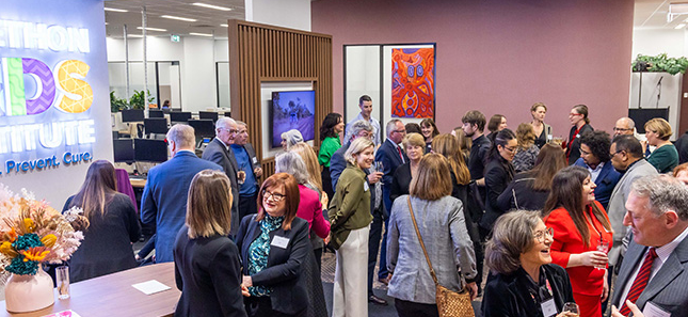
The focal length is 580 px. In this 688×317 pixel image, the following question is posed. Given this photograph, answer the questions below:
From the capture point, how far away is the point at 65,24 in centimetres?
526

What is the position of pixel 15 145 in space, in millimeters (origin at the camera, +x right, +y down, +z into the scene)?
(-2689, -106, 4738)

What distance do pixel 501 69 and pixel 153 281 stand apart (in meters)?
7.57

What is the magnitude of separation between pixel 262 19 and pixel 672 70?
1147 cm

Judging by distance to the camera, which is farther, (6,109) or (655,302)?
(6,109)

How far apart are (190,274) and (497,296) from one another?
1.31 metres

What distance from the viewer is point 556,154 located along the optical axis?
3.68m

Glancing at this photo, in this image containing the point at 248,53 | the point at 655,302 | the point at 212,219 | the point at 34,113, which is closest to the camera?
the point at 655,302

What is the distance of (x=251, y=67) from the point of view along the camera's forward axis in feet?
20.0

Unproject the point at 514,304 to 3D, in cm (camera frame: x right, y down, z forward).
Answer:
(63, 54, 211)

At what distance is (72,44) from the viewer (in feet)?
17.4

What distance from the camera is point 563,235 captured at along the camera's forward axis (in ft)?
9.49

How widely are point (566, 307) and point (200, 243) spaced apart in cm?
150

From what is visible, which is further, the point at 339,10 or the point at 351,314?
the point at 339,10

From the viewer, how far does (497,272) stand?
217 centimetres

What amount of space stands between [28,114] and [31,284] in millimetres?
2526

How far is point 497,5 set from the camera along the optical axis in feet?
30.8

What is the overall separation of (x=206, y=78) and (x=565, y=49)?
539 inches

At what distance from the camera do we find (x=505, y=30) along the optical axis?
9.42m

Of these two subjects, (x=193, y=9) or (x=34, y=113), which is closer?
(x=34, y=113)

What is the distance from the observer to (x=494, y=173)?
15.5 ft

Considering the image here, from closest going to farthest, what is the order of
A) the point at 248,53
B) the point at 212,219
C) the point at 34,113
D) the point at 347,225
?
1. the point at 212,219
2. the point at 347,225
3. the point at 34,113
4. the point at 248,53

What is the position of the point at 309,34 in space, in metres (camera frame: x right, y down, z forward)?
(-0.44, -1.61, 7.44)
